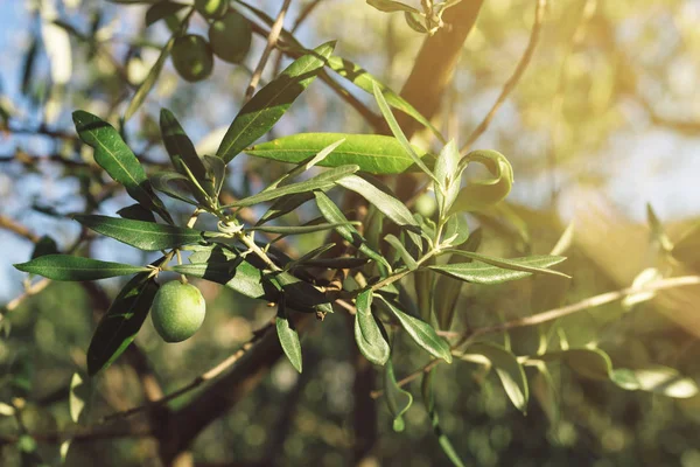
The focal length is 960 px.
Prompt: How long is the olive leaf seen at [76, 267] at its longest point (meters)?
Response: 0.043 meters or so.

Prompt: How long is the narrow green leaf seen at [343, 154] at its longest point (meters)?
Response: 0.066 meters or so.

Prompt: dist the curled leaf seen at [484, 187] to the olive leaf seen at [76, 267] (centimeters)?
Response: Just about 14.8 centimeters.

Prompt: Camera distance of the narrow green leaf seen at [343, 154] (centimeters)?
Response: Around 34.3 centimeters.

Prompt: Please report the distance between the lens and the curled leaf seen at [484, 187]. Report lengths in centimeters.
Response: Close to 35.4 centimeters.

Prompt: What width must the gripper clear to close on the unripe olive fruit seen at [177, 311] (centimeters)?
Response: Probably around 1.8 centimeters.

